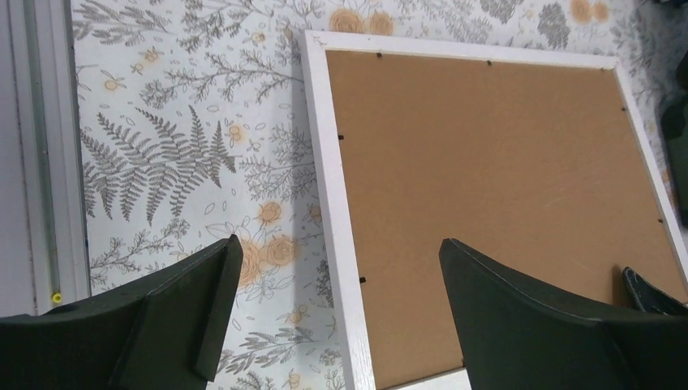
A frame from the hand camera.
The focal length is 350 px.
In this photo, of the spot at 354,350 and the spot at 529,127, the one closer to the camera is the spot at 354,350.
Seen from the camera, the spot at 595,89 lies at a depth of 45.1 cm.
The straight-line distance between the spot at 562,119 and the spot at 595,89 is 8.6 cm.
From the viewpoint of this photo, the spot at 562,119 is 41.8 cm away.
The depth of the spot at 451,30 is 41.0 cm.
The nearer to the camera, of the spot at 647,232 and the spot at 469,236, is the spot at 469,236.
